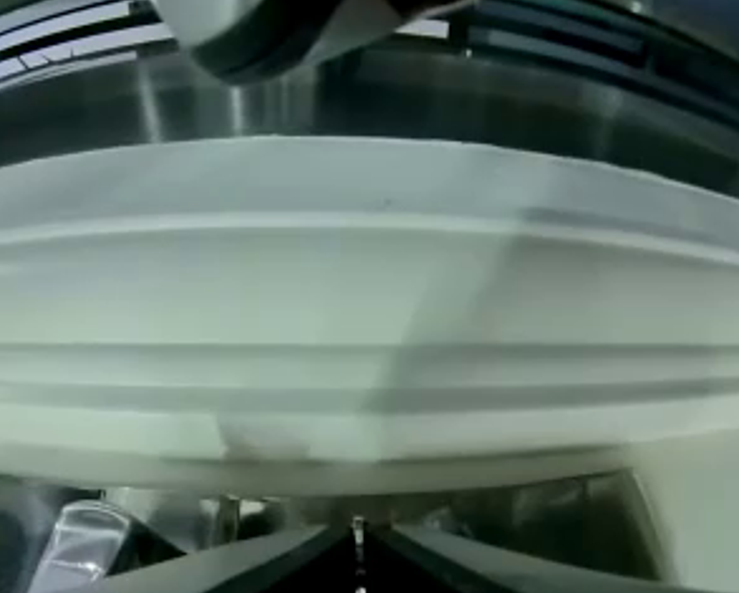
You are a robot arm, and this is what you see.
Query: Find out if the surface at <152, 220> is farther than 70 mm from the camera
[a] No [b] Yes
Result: b
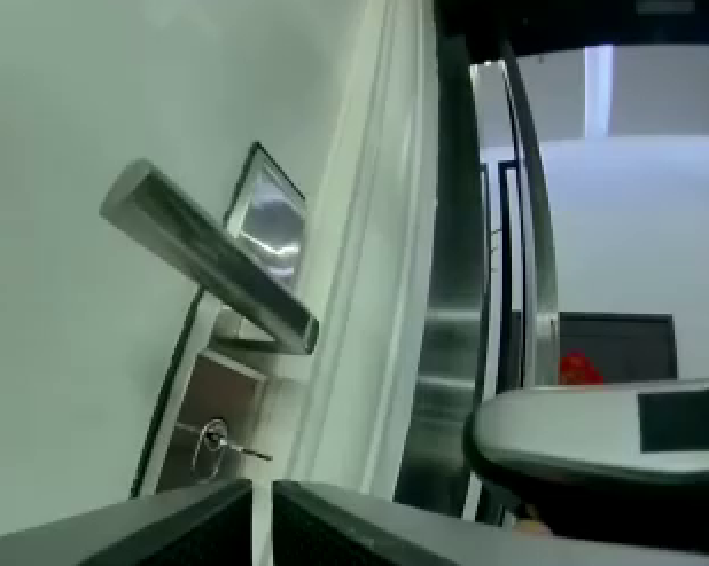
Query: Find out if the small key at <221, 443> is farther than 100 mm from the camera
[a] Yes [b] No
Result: a
